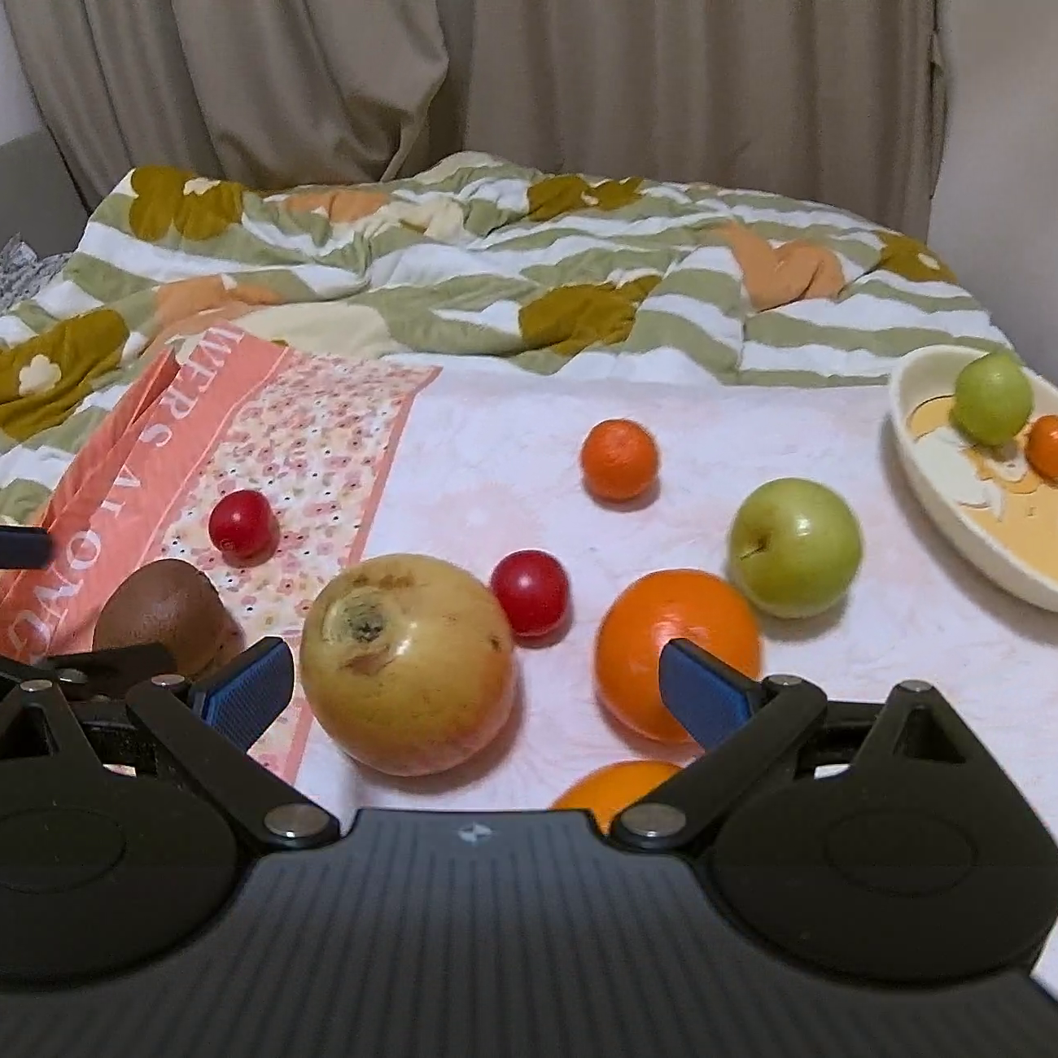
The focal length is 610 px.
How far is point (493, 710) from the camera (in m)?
0.179
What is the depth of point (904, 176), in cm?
98.2
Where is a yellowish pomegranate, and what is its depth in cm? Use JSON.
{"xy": [411, 660], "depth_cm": 16.7}
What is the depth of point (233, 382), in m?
0.384
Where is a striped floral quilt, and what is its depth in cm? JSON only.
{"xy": [464, 252], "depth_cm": 82.2}
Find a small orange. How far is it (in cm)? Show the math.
Location: (618, 459)
Opposite edges: (579, 463), (660, 463)
Apparent size = 660 − 579 = 81 px
True size ≈ 3.6 cm
Depth = focal length × true size ÷ apparent size = 610 × 3.6 ÷ 81 = 27.1 cm
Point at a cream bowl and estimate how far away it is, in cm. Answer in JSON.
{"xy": [953, 505], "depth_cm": 20.5}
